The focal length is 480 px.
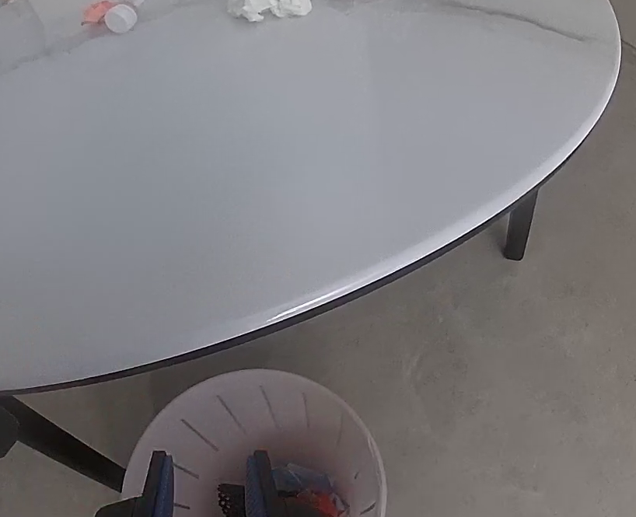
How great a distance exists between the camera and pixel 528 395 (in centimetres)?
90.6

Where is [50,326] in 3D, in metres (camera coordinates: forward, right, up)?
(0.251, -0.157, -0.037)

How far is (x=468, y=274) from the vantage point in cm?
108.0

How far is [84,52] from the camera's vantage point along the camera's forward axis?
0.468 m

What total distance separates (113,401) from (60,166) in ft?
2.606

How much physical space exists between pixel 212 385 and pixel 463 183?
336 millimetres

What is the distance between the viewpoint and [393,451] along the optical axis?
0.875 m

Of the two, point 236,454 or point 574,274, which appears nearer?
point 236,454

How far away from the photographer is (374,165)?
28.7cm

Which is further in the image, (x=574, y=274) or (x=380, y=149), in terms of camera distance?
(x=574, y=274)

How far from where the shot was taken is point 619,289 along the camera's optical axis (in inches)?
40.03

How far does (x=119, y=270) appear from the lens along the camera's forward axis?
0.267 m

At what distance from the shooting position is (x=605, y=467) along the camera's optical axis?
0.798m

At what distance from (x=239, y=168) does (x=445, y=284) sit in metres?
0.849

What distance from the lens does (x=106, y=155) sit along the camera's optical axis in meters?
0.336

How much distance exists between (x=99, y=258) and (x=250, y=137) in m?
0.128

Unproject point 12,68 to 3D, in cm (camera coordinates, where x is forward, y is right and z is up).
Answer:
(50.5, -37.7, 27.4)

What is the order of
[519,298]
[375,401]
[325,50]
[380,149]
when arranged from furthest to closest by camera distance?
[519,298] > [375,401] > [325,50] > [380,149]

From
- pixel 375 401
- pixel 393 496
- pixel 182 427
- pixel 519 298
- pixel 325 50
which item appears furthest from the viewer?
pixel 519 298

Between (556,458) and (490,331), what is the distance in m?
0.305

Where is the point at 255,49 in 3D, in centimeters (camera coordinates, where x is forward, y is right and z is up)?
(39.1, -4.5, 18.5)

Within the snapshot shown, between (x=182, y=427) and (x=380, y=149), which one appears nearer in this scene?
(x=380, y=149)

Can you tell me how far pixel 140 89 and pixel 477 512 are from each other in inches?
34.37
